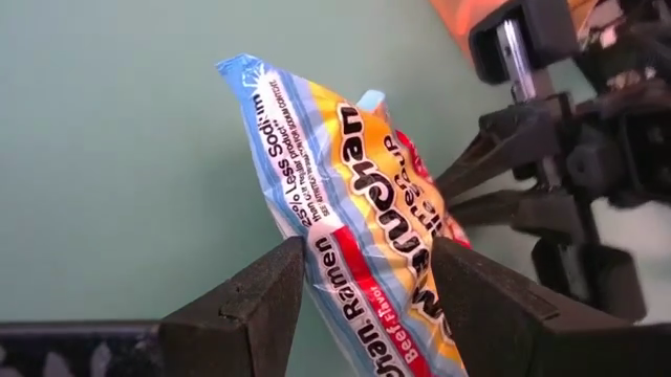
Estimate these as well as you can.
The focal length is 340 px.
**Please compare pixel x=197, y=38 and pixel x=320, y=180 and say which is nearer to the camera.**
Pixel x=320, y=180.

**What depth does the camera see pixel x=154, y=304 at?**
112mm.

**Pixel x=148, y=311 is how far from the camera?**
111mm.

